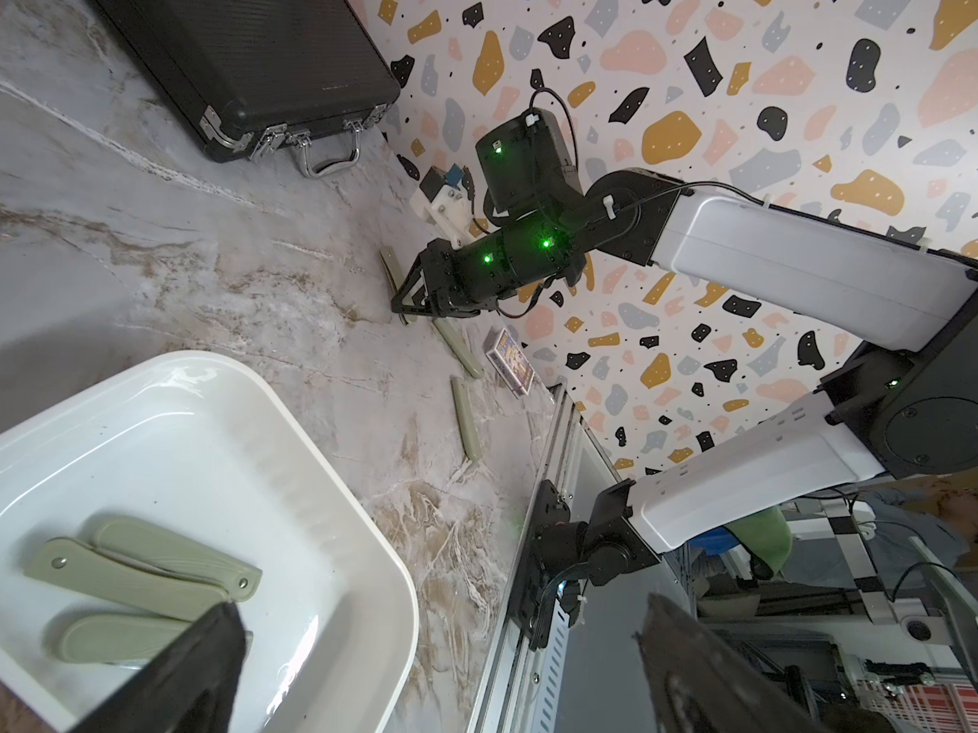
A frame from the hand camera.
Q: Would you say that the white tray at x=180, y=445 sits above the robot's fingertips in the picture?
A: yep
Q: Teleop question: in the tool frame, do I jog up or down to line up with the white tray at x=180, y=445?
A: down
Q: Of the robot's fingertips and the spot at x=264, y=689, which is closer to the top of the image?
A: the robot's fingertips
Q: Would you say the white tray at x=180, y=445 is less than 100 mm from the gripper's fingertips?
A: nope
